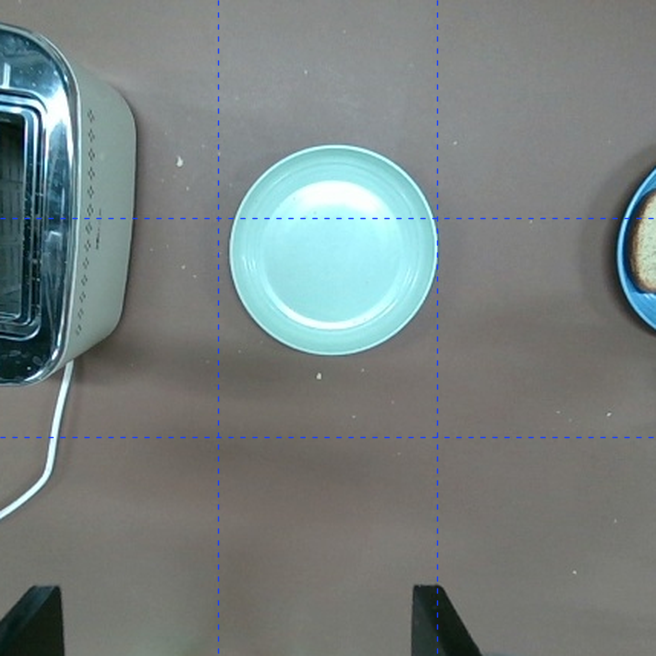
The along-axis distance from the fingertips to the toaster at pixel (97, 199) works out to thirty-one centimetres.
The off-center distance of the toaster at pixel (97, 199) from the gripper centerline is thirteen centimetres to the left.
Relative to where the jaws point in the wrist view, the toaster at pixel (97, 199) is seventeen centimetres up.
